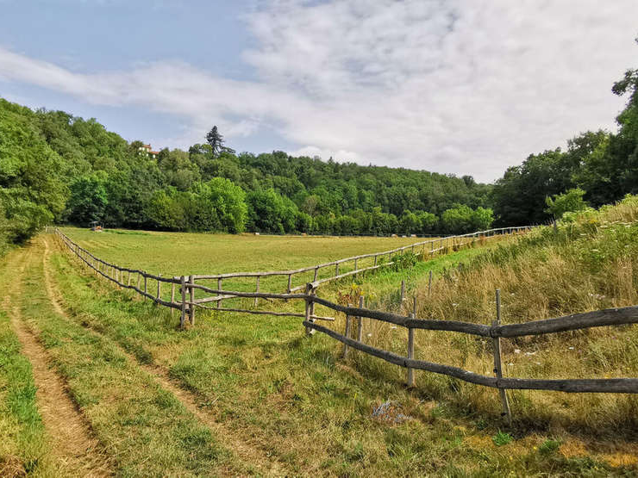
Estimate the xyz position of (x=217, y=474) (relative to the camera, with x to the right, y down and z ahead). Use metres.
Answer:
(-1.12, 2.58, 4.02)

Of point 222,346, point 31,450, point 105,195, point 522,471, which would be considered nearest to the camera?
point 522,471

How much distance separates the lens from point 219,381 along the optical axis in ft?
20.8

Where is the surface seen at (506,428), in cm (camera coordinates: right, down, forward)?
(214, 218, 434)

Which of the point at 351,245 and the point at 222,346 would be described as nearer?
the point at 222,346

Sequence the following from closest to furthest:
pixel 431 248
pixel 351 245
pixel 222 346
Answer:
pixel 222 346 < pixel 431 248 < pixel 351 245

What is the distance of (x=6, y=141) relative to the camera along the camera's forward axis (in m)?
32.2

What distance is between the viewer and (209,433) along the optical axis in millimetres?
4751

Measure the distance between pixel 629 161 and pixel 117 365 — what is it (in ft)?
75.1

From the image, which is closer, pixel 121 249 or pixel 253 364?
pixel 253 364

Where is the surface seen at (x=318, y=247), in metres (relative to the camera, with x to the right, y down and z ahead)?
(-0.25, 1.10, 47.80)

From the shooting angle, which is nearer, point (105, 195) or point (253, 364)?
point (253, 364)

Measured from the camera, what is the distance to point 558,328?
4238 millimetres

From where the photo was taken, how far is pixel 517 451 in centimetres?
376

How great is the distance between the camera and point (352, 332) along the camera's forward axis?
771 centimetres

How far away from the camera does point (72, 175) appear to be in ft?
255

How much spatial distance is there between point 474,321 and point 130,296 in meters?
12.6

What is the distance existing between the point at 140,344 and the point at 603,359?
846 centimetres

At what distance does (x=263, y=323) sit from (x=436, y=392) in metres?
6.14

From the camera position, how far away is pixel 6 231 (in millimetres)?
28252

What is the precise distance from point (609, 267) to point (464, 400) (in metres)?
4.34

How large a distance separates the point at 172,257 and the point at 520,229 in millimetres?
31465

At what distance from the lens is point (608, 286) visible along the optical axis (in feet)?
22.3
